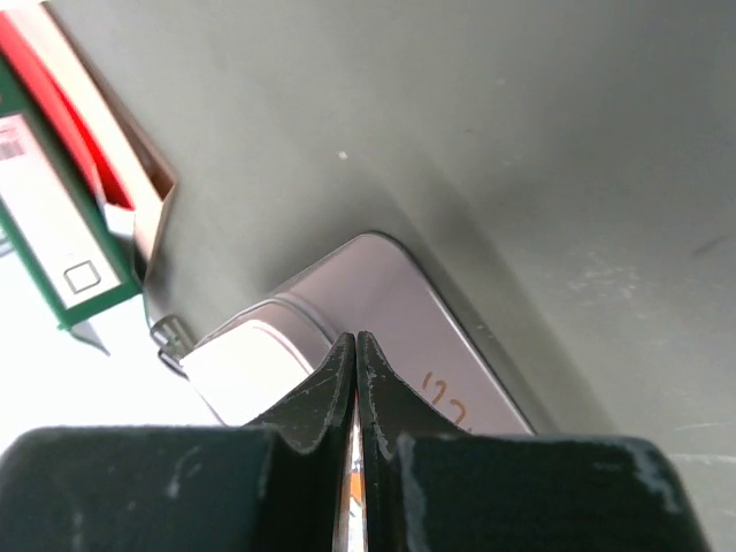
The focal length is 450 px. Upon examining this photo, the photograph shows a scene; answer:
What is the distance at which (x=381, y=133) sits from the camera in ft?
0.491

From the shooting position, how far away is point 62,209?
1.370ft

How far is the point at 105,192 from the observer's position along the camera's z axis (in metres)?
0.412

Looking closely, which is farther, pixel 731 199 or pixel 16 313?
pixel 16 313

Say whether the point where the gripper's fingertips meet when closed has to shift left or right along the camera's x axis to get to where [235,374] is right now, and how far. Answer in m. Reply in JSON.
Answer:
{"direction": "left", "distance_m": 0.047}

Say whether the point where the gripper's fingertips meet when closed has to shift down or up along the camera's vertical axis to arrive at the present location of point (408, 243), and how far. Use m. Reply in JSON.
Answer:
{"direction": "up", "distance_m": 0.034}

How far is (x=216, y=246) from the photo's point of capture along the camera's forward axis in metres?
0.331

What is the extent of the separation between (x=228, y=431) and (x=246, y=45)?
176 mm

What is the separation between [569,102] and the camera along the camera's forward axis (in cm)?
10.2

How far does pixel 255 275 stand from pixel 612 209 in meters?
0.241

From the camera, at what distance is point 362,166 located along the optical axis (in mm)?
165

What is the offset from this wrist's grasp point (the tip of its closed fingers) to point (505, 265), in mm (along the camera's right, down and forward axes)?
(48, -25, -5)

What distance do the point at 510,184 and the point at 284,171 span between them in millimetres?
114

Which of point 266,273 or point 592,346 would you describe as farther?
point 266,273

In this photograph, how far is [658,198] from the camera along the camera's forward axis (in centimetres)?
10.1

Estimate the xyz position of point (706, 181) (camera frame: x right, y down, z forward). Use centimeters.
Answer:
(7.0, -2.0, 9.2)

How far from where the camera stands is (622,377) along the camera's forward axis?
13.6 cm

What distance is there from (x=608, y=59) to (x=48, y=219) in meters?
0.470

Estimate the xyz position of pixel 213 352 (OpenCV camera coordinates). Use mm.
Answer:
(-59, 28, 171)

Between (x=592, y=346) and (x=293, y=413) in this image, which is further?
(x=592, y=346)

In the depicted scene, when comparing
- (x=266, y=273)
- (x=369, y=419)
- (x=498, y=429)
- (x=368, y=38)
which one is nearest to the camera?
(x=369, y=419)

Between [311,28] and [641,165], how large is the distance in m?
0.107

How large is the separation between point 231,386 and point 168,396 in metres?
0.786

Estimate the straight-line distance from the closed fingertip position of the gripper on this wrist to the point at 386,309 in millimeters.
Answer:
21

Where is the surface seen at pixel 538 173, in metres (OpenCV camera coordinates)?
(0.045, -0.028, 0.118)

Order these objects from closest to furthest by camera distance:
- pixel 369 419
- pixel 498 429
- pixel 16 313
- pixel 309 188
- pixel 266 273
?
pixel 369 419 → pixel 498 429 → pixel 309 188 → pixel 266 273 → pixel 16 313

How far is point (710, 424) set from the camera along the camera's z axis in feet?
0.407
